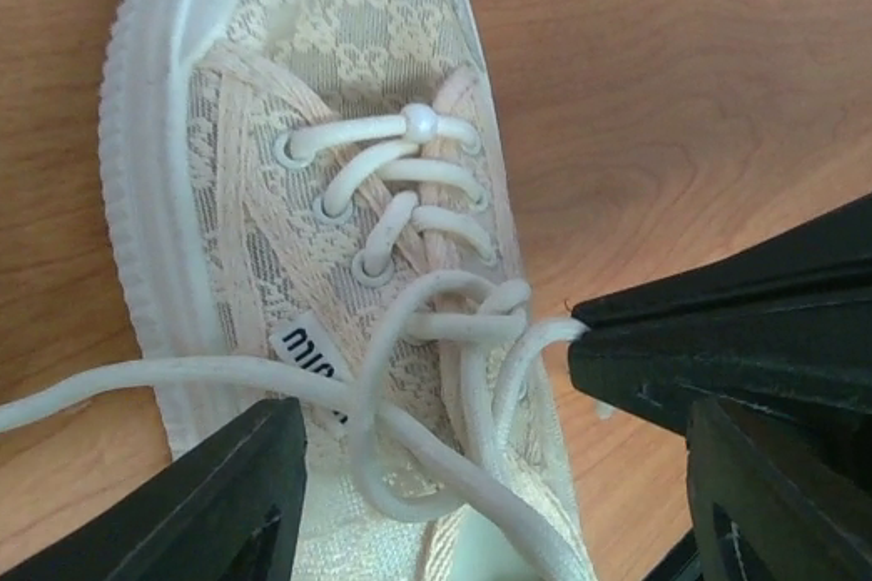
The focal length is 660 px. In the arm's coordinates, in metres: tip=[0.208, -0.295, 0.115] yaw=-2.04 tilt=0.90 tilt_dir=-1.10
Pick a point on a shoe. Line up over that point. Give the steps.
Shoe: pixel (304, 182)
Where the gripper would land: (404, 426)
Offset right in the image ≈ -0.013 m
Offset up in the image ≈ 0.050 m
Image right, in the arm's axes = (cos(yaw), sin(yaw)) = (cos(-2.04), sin(-2.04)) = (-0.452, -0.892)
Image up, in the arm's axes = (-sin(yaw), cos(yaw)) = (0.892, -0.452)
Move = offset right × image right + offset up × image up = -0.013 × (-0.452, -0.892) + 0.050 × (0.892, -0.452) = (0.050, -0.011) m
Target = tip + move = (0.208, -0.295) + (0.050, -0.011) = (0.258, -0.306) m
Distance to move = √(0.050² + (-0.011)²) = 0.051 m
Lined up before moving (within 0.02 m)? 0.051 ≥ 0.02, so no
